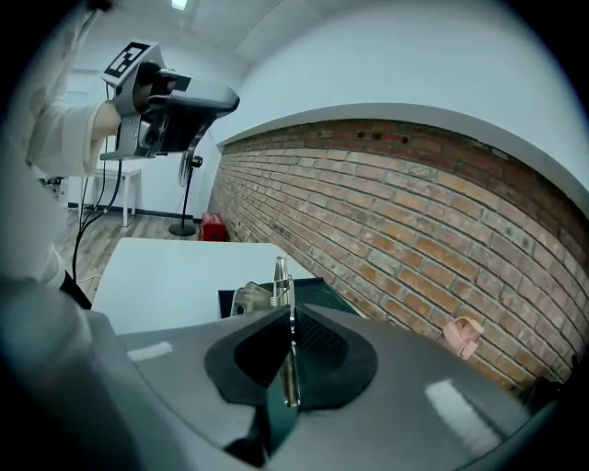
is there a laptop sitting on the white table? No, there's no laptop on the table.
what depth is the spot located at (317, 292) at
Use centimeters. 30.8 cm.
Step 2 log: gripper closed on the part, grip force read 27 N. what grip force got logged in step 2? 27 N
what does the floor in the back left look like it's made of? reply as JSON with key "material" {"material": "wood"}
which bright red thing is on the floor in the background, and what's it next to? a red box-like object, next to the wall
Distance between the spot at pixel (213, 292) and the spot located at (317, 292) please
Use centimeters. Looks like 24.8 cm.
